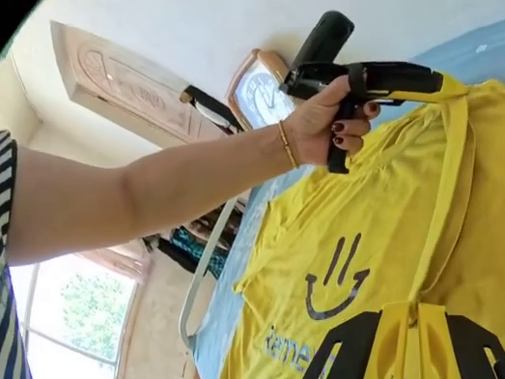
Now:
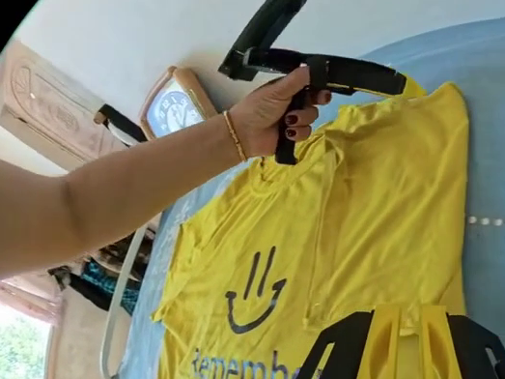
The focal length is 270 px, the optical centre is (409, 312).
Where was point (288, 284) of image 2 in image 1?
[371, 276]
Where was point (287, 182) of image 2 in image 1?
[376, 165]
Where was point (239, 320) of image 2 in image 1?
[317, 306]
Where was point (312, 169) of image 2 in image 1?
[403, 153]
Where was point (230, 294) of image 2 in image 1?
[310, 277]
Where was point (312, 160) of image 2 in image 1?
[403, 144]
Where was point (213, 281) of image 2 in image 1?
[295, 262]
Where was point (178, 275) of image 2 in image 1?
[262, 250]
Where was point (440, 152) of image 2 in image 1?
out of view
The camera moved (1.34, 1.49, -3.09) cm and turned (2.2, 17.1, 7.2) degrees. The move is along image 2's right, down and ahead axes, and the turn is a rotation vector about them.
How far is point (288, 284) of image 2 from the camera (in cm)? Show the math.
Match in image 1: (371, 276)
Lens distortion: too large to triangulate
Depth ≈ 29.2 cm
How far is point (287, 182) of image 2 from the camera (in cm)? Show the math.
Match in image 1: (376, 165)
Lens distortion: too large to triangulate
Depth ≈ 36.2 cm
